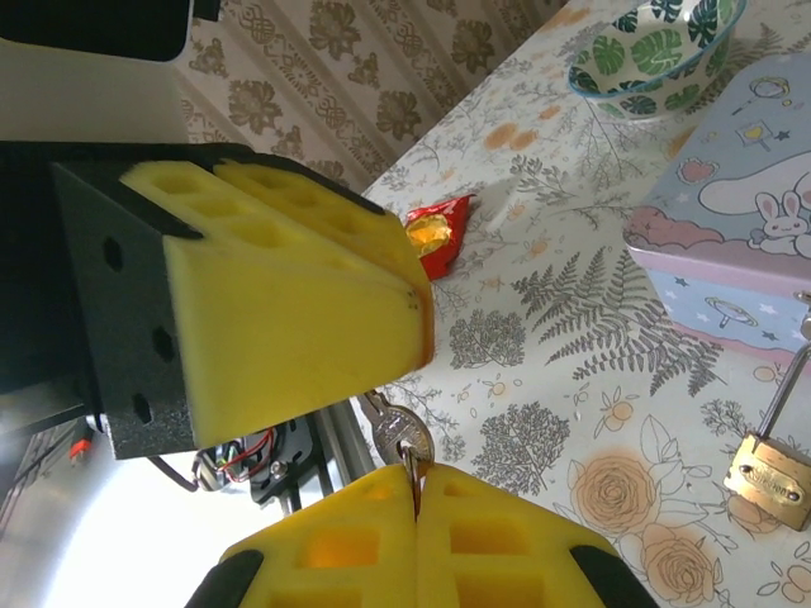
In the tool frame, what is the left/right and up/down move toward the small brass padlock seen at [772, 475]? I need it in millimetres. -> right by 142 mm; down by 70 mm
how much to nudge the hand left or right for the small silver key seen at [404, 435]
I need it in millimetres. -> left by 2 mm
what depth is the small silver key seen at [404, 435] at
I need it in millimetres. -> 96 mm
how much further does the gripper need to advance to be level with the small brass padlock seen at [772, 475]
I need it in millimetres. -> 75 mm
